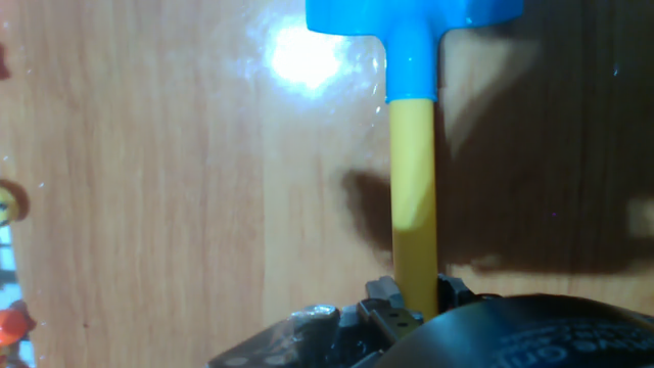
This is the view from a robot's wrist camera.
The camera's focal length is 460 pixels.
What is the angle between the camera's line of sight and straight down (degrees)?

roughly 18°

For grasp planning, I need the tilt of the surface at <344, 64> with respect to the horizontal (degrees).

roughly 0°

